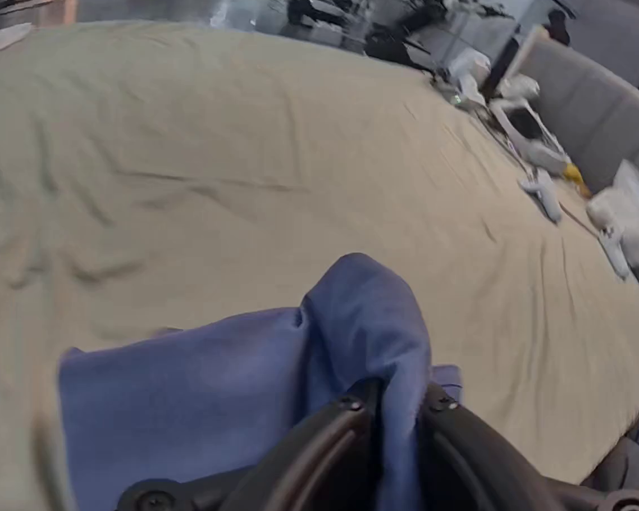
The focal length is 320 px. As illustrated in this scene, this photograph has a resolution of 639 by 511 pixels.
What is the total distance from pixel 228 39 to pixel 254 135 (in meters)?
0.523

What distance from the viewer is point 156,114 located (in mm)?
380

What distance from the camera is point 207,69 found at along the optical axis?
1.701 ft

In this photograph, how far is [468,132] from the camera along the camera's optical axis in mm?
651

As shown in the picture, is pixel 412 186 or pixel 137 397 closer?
pixel 137 397

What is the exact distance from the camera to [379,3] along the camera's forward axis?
328.5 centimetres

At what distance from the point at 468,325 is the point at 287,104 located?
16.77 inches

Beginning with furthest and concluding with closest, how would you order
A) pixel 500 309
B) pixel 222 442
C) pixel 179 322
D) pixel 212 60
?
1. pixel 212 60
2. pixel 500 309
3. pixel 179 322
4. pixel 222 442

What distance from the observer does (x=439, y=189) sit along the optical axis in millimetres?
431

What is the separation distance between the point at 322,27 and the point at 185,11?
1.750 meters

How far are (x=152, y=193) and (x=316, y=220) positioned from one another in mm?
169

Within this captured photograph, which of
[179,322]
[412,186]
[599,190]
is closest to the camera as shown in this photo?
[179,322]

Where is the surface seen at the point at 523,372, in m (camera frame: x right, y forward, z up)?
(0.187, 0.246, -0.116)

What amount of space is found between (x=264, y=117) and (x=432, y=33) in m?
4.141

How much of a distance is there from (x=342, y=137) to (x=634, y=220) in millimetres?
684

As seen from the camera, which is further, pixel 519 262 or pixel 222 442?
pixel 519 262

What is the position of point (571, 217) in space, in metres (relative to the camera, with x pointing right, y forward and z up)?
(0.534, 0.529, 0.083)

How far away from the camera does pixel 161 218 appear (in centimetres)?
27.3

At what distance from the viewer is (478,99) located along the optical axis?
777 mm

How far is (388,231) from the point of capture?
337 mm

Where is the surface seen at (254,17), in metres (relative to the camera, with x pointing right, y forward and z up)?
(-0.976, 3.188, 2.845)

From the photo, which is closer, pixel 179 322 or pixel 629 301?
pixel 179 322

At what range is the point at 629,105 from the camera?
0.525m
